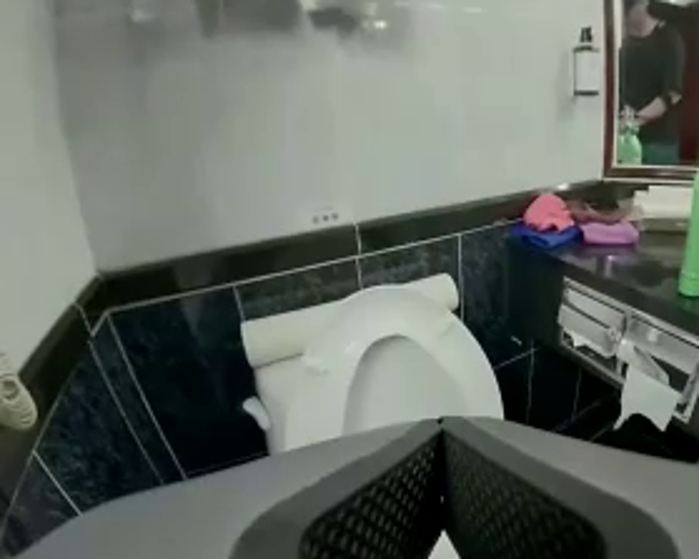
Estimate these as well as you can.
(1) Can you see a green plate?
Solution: no
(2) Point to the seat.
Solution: [389, 359]
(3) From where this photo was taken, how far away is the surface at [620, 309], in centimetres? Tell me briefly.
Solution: 55.0cm.
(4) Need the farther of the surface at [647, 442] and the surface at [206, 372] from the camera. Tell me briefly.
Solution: Probably the surface at [647, 442].
